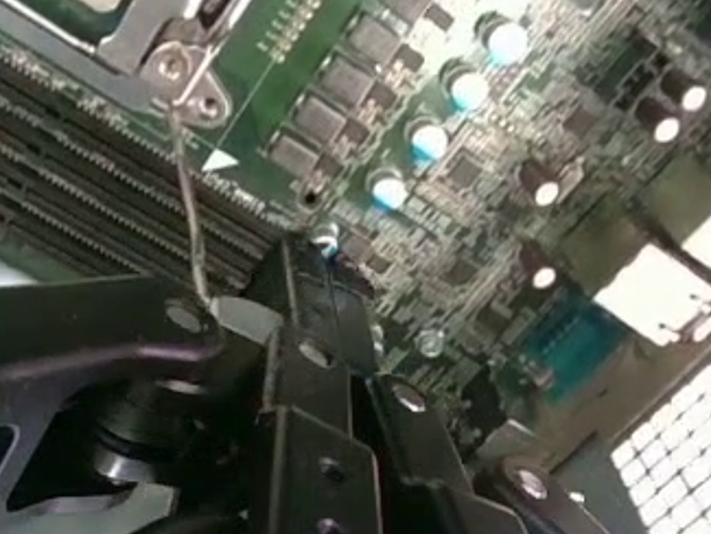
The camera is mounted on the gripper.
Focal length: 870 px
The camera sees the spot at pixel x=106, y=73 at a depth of 19 cm.
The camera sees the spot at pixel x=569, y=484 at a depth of 21 cm.
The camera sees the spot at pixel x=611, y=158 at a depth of 21 cm.
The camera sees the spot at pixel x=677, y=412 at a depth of 20 cm.
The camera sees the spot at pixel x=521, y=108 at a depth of 21 cm.
